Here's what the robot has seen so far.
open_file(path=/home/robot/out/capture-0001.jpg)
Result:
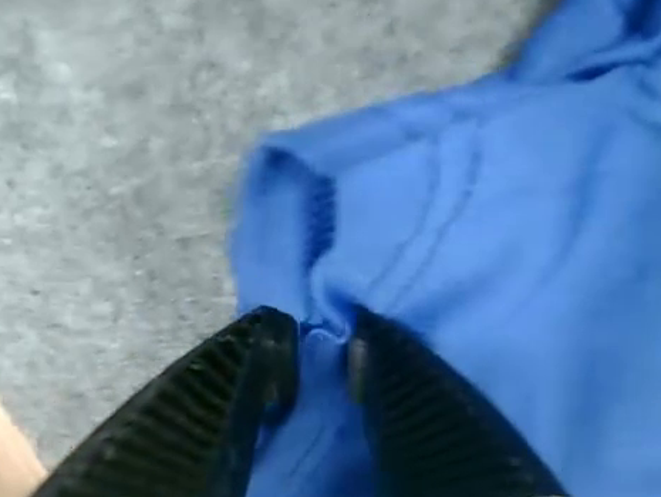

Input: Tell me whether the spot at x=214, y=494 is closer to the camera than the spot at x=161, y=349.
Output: yep
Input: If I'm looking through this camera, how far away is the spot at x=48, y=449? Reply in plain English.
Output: The range from the camera to the spot at x=48, y=449 is 14.8 cm.
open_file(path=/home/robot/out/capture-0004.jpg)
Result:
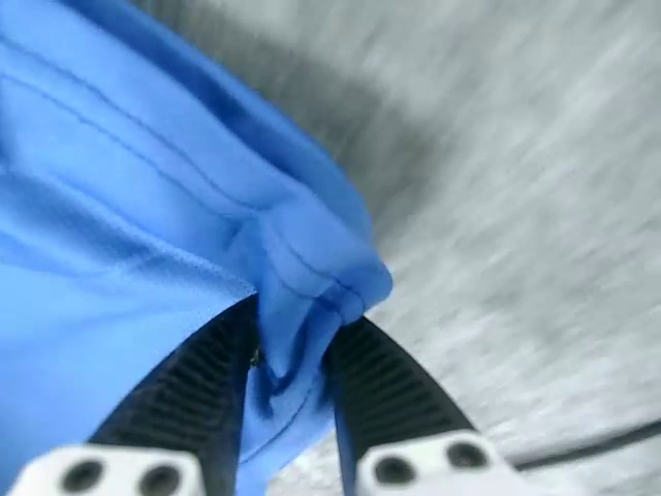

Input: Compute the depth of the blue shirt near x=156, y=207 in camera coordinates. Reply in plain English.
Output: Seen from the camera, the blue shirt near x=156, y=207 lies at a depth of 11.7 cm.
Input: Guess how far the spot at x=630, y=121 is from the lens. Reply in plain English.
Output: The distance between the lens and the spot at x=630, y=121 is 10.5 cm.
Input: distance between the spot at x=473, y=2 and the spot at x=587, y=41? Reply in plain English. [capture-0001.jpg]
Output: The segment joining the spot at x=473, y=2 and the spot at x=587, y=41 has a length of 1.6 cm.
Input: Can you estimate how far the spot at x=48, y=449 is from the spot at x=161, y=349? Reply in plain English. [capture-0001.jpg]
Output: A straight line from the spot at x=161, y=349 to the spot at x=48, y=449 would be 4.6 cm long.
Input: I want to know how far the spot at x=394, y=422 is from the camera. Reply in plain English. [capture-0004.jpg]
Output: Seen from the camera, the spot at x=394, y=422 lies at a depth of 8.7 cm.
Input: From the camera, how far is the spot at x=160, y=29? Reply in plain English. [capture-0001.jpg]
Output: The depth of the spot at x=160, y=29 is 9.1 cm.
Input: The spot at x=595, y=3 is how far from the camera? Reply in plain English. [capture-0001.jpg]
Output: Relative to the camera, the spot at x=595, y=3 sits at a depth of 8.0 cm.
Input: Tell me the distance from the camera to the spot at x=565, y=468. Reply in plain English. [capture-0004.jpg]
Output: Judging by eye, the spot at x=565, y=468 is 16.1 cm from the camera.
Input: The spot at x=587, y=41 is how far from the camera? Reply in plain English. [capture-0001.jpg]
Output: The range from the camera to the spot at x=587, y=41 is 8.3 cm.
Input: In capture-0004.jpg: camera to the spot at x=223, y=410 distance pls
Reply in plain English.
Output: The camera is separated from the spot at x=223, y=410 by 9.0 cm.
